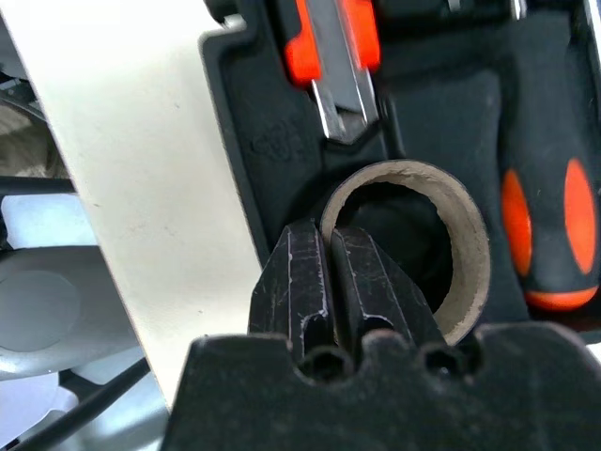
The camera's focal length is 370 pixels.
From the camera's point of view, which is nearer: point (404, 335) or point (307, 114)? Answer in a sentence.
Of point (404, 335) and point (307, 114), the camera is closer to point (404, 335).
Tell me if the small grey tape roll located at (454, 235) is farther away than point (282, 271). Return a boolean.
True
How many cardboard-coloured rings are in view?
One
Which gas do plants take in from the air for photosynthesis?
Carbon dioxide
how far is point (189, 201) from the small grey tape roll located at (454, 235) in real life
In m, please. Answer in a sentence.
Going straight from the small grey tape roll located at (454, 235) to point (189, 201) covers 0.096 m.
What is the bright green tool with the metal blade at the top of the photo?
It's orange-red, not green; it looks like a utility knife
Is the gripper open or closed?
Nearly closed, pinching the ring's edge
